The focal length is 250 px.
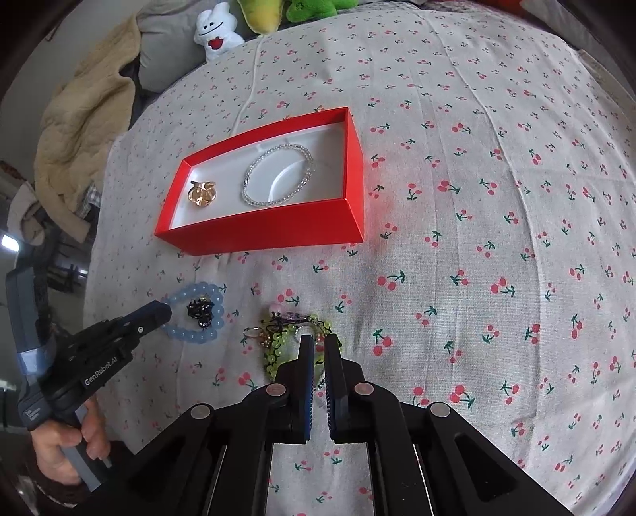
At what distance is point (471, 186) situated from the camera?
0.15m

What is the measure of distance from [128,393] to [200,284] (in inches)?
7.69

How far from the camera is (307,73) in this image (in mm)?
250

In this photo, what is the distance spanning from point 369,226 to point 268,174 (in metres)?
0.09

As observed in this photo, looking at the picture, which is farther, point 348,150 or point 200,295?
point 200,295

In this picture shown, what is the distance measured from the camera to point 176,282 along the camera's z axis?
0.23 meters

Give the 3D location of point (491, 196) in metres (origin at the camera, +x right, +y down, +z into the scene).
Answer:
(0.131, -0.063, 0.146)

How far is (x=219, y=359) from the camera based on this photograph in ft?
0.62

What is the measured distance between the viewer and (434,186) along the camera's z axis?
0.17 m

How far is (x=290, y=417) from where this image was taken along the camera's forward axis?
69 millimetres

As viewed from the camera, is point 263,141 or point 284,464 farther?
point 263,141

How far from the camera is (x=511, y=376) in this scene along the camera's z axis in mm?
113

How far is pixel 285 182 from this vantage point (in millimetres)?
176

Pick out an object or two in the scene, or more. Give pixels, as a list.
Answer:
- green bead bracelet (278, 349)
- beige blanket (83, 103)

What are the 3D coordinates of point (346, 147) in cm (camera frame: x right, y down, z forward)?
(1.7, -8.3, 13.7)

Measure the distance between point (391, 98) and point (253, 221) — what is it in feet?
0.63

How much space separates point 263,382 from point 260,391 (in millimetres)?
106

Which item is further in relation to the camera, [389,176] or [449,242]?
[389,176]
